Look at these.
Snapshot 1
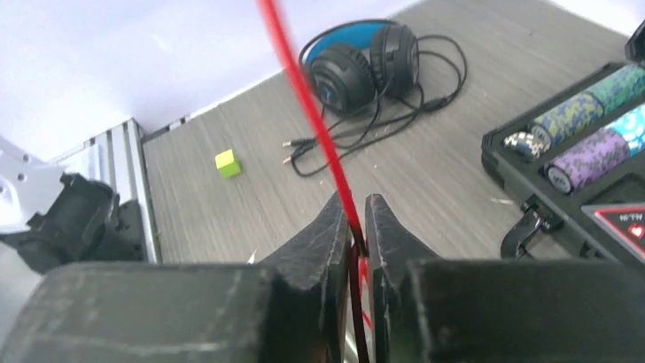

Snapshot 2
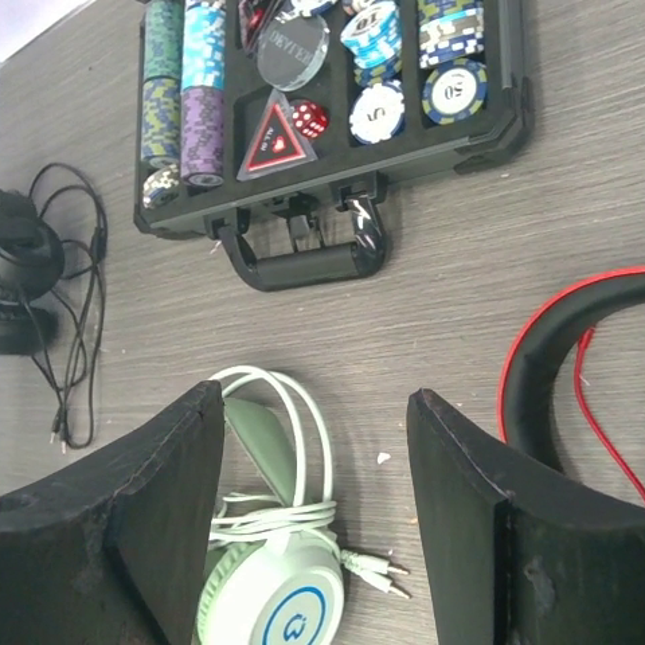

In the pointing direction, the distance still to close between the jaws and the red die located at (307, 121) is 11.3in.
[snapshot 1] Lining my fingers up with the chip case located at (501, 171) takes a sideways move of 5.8in right.
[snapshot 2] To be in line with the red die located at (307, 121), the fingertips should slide 0.3in left.
